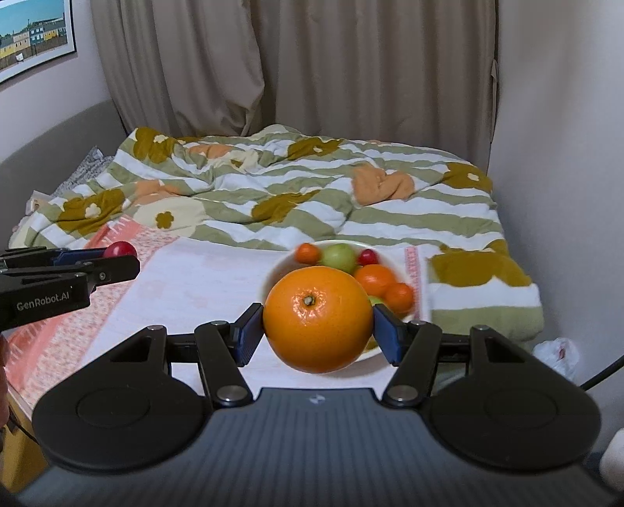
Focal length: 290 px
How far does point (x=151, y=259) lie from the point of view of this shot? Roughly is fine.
Point (x=151, y=259) sits about 48 centimetres away.
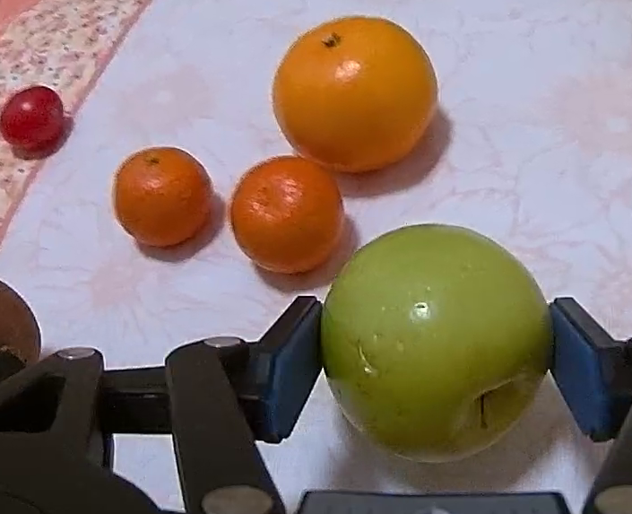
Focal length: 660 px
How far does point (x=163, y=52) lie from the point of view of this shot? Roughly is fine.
Point (x=163, y=52) sits about 32 centimetres away.
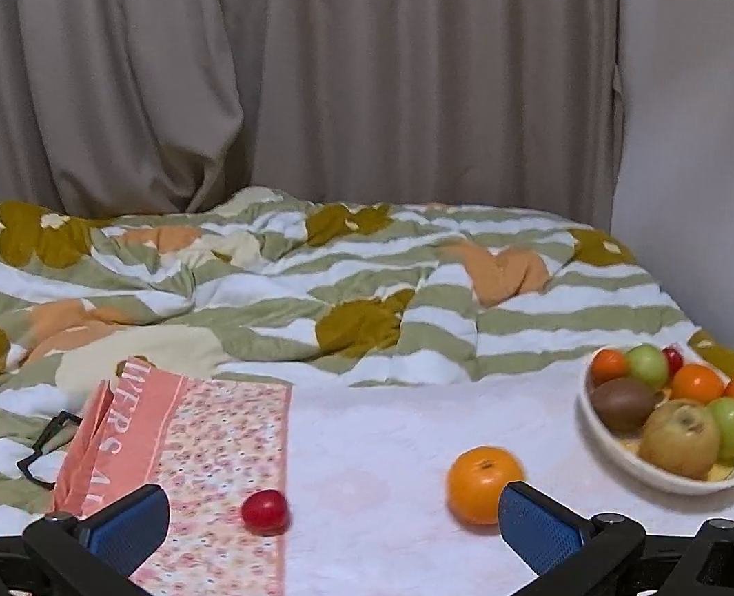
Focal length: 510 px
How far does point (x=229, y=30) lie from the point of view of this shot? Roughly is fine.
Point (x=229, y=30) sits about 124 centimetres away.
